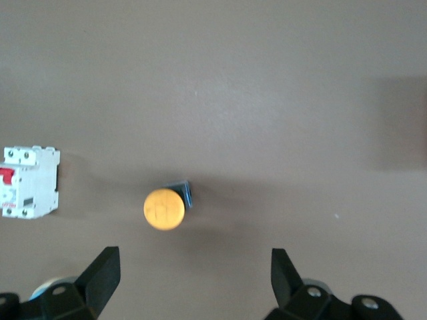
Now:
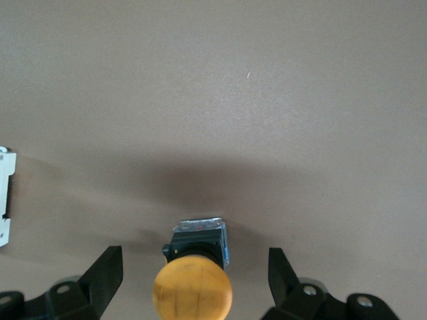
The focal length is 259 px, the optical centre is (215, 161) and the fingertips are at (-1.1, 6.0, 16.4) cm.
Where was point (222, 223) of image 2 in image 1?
[187, 182]
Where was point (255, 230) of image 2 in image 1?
[208, 187]
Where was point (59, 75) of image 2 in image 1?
[83, 101]
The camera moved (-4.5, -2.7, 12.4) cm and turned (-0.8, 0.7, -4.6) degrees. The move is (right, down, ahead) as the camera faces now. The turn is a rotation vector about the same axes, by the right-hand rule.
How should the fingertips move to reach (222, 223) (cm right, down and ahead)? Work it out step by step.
Same point in image 1: (187, 182)
Lens distortion: small
With the camera's turn undone = (187, 182) rotated by (0.8, -0.7, 4.6) degrees = (182, 176)
Disparity in y = 176 − 223 = -47 px
Pixels from centre = 176 − 161 = 15 px
Depth = (focal length × move down − pixels from centre × move ahead) / disparity = (259 × (-2.7) − 15 × 12.4) / (-47) = (-699.3 − 186) / (-47) = -885.3 / (-47) = 18.8 cm
Right of the camera = (x − centre x) × depth / focal length = (222 − 215) × 18.8 / 259 = 0.5 cm
Down from the camera = (y − centre y) × depth / focal length = (223 − 161) × 18.8 / 259 = 4.5 cm
Offset = (right, down, depth) − fingertips = (0.5, 4.5, 18.8) − (-1.1, 6.0, 16.4) = (1.6, -1.5, 2.4) cm
Between the fingers? no
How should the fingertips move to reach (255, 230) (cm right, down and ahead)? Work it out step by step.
Same point in image 1: (208, 187)
Lens distortion: small
With the camera's turn undone = (208, 187) rotated by (0.8, -0.7, 4.6) degrees = (203, 183)
Disparity in x = 203 − 255 = -52 px
Pixels from centre = 203 − 215 = -12 px
Depth = (focal length × move right − pixels from centre × move ahead) / disparity = (259 × (-4.5) − (-12) × 12.4) / (-52) = (-1165.5 − (-148.8)) / (-52) = -1016.7 / (-52) = 19.6 cm
Right of the camera = (x − centre x) × depth / focal length = (255 − 215) × 19.6 / 259 = 3.0 cm
Down from the camera = (y − centre y) × depth / focal length = (230 − 161) × 19.6 / 259 = 5.2 cm
Offset = (right, down, depth) − fingertips = (3.0, 5.2, 19.6) − (-1.1, 6.0, 16.4) = (4.1, -0.8, 3.2) cm
Between the fingers? no
